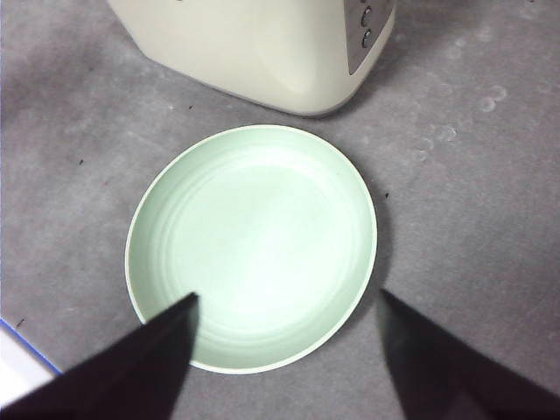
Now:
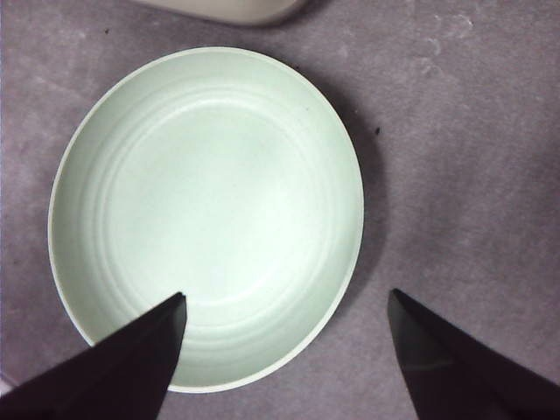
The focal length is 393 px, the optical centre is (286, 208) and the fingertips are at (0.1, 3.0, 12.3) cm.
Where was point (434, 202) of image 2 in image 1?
[426, 248]
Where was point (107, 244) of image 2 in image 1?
[167, 258]
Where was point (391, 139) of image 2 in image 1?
[396, 201]
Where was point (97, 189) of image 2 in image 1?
[167, 216]
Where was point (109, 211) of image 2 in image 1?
[174, 233]
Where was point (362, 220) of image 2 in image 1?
[374, 253]
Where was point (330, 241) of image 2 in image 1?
[347, 269]
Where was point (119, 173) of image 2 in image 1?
[186, 206]
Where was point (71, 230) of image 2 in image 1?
[143, 243]
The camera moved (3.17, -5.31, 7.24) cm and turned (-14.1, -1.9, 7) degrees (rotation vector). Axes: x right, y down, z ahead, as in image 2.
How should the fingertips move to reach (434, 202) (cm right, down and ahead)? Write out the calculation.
Same point in image 1: (426, 248)
Lens distortion: small
Corrected for the turn = (426, 248) rotated by (14.1, 1.9, -7) degrees = (440, 132)
Disparity in y = 132 - 202 = -70 px
Pixels from centre = 132 - 208 = -76 px
Depth = (focal length · move down - pixels from centre · move ahead) / disparity = (393 · (-5.31) - (-76) · 7.24) / (-70) = (-2086.83 - (-550.24)) / (-70) = -1536.59 / (-70) = 22.0 cm
Right of the camera = (x - centre x) · depth / focal length = (434 - 286) · 22.0 / 393 = 8.3 cm
Down from the camera = (y - centre y) · depth / focal length = (202 - 208) · 22.0 / 393 = -0.3 cm
From the fingertips = (right, down, depth) - fingertips = (8.3, -0.3, 22.0) - (0.1, 3.0, 12.3) = (8.2, -3.3, 9.7) cm
Between the fingers? no
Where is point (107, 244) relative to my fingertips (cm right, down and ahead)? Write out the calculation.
Same point in image 1: (167, 258)
Lens distortion: small
Corrected for the turn = (167, 258) rotated by (14.1, 1.9, -7) degrees = (183, 174)
Disparity in x = 183 - 107 = 76 px
Pixels from centre = 183 - 286 = -103 px
Depth = (focal length · move right - pixels from centre · move ahead) / disparity = (393 · 3.17 - (-103) · 7.24) / 76 = (1245.81 - (-745.72)) / 76 = 1991.53 / 76 = 26.2 cm
Right of the camera = (x - centre x) · depth / focal length = (107 - 286) · 26.2 / 393 = -11.9 cm
Down from the camera = (y - centre y) · depth / focal length = (244 - 208) · 26.2 / 393 = 2.4 cm
From the fingertips = (right, down, depth) - fingertips = (-11.9, 2.4, 26.2) - (0.1, 3.0, 12.3) = (-12.0, -0.6, 13.9) cm
Between the fingers? no
